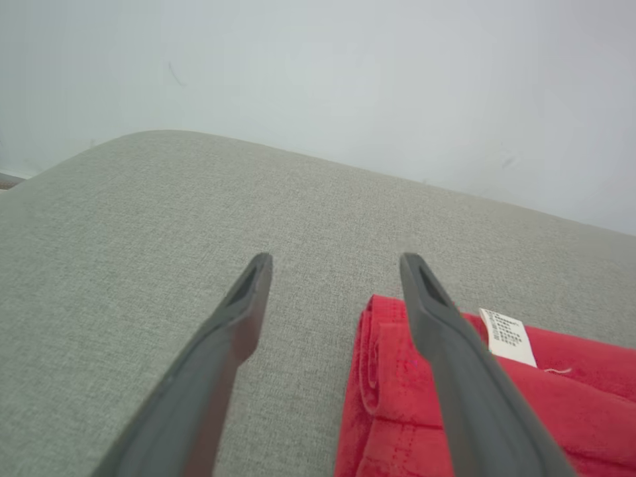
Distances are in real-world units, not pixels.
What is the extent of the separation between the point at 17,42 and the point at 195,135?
1.503 ft

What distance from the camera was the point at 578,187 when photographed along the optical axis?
1.615 ft

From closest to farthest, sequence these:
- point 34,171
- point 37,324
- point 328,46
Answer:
point 37,324 → point 328,46 → point 34,171

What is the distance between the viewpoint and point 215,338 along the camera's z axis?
0.075 m

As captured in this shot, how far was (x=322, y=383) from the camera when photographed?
161mm

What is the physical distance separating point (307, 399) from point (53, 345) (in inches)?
5.10

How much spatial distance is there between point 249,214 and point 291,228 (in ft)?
0.124

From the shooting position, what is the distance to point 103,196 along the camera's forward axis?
269mm

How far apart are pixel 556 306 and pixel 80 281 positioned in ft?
1.017

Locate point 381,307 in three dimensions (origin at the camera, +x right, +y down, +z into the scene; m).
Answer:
(0.034, 0.037, 0.175)

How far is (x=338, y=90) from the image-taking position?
487mm

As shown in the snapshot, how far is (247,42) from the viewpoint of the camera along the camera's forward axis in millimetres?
475

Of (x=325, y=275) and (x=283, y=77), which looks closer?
(x=325, y=275)

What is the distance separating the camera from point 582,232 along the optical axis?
1.078 ft

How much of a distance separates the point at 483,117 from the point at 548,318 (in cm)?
36.2

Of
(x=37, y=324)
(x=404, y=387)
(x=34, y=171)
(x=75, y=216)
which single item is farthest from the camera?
(x=34, y=171)

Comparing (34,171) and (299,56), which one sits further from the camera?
(34,171)

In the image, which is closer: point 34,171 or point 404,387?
point 404,387

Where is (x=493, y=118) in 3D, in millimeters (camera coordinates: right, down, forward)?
(261, -179, 464)

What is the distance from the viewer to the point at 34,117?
2.059 ft

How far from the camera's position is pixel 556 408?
0.136 m

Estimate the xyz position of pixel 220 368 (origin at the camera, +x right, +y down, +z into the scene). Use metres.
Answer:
(-0.021, 0.028, 0.071)

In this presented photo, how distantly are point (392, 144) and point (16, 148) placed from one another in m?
0.786
